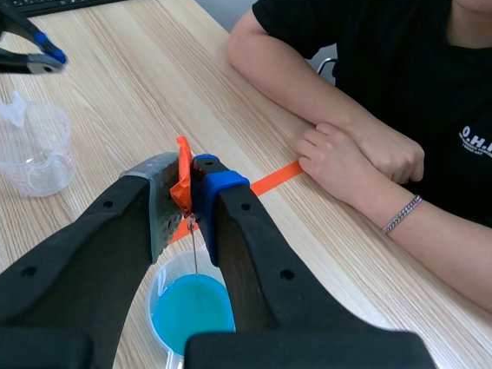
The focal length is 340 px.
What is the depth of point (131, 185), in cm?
9.8
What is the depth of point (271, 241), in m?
0.07
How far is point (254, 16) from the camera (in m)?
0.54
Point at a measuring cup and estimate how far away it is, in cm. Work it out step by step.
Position in the image: (24, 139)
Endpoints: (14, 187), (42, 103)
Span in the image = sqrt((42 - 14)**2 + (187 - 103)**2) = 89 px
Physical span ~ 10.1 cm
Distance = focal length * physical span / span in the image = 340 * 10.1 / 89 = 38.6 cm
